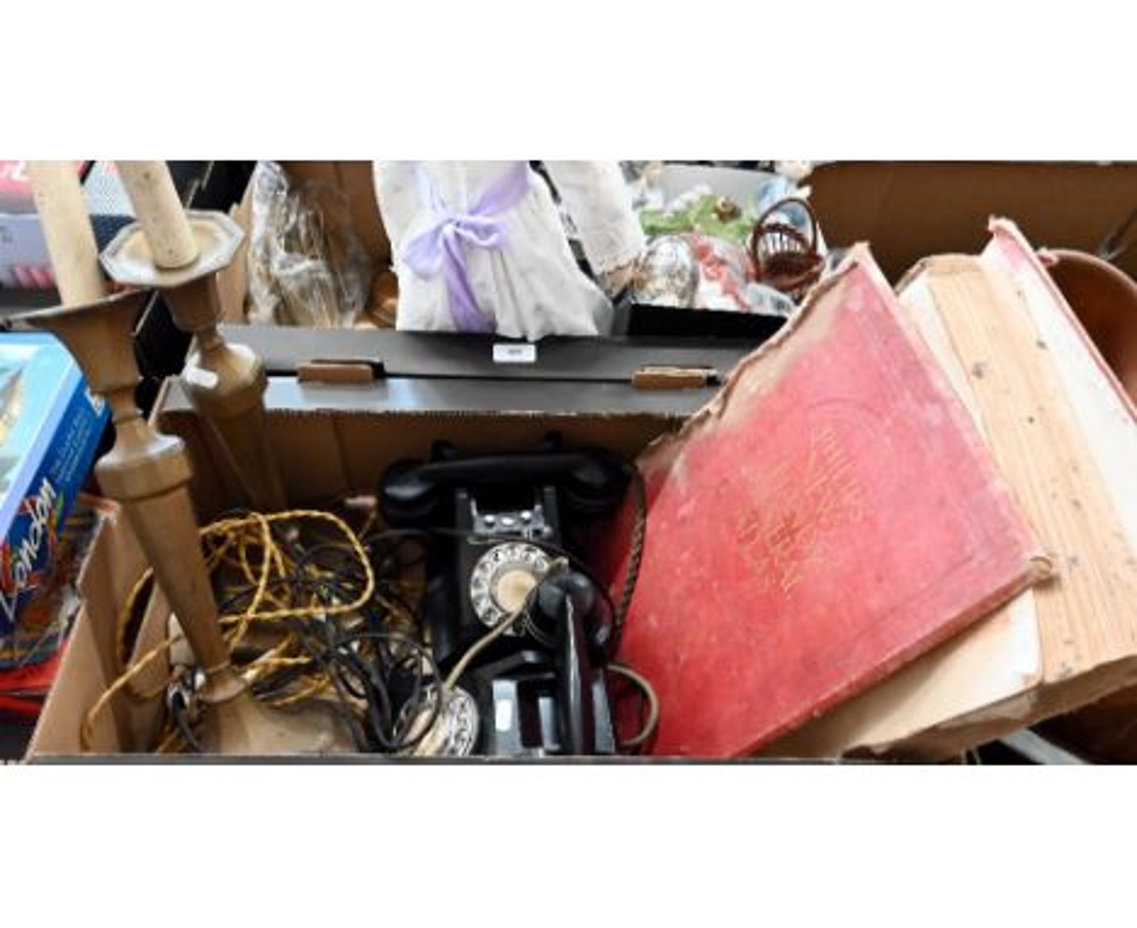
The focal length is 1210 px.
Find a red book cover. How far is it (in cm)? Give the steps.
Position in the image: (815, 525)
Edge pixels: (679, 754), (921, 346)
Span in the image = √((921 - 679)² + (754 - 346)²) = 474 px
Physical span ≈ 32.4 cm
Depth = focal length × physical span / span in the image = 1210 × 32.4 / 474 = 82.7 cm
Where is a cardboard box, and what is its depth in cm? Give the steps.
Position in the image: (365, 445)
Edge pixels: (30, 747), (744, 343)
Span in the image = √((744 - 30)² + (747 - 343)²) = 820 px
Physical span ≈ 66.0 cm
Depth = focal length × physical span / span in the image = 1210 × 66.0 / 820 = 97.4 cm
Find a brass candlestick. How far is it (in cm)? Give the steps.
Position in the image: (154, 482)
Edge pixels: (32, 176), (261, 754)
Span in the image = √((261 - 32)² + (754 - 176)²) = 622 px
Physical span ≈ 37.4 cm
Depth = focal length × physical span / span in the image = 1210 × 37.4 / 622 = 72.8 cm
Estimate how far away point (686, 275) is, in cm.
107.4
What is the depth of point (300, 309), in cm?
115.5
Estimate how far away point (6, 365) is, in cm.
92.5
